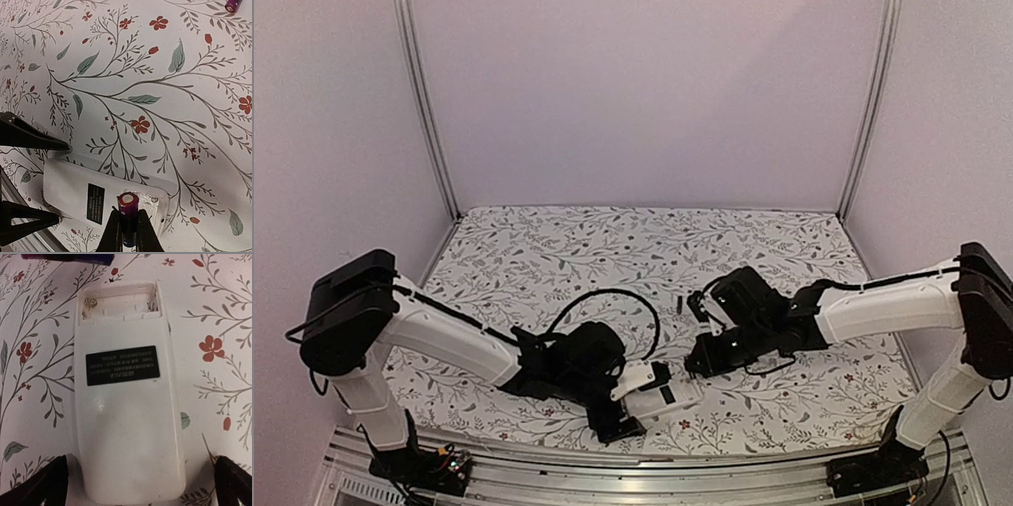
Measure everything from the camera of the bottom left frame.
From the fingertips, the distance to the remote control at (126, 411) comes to 3.7 cm.
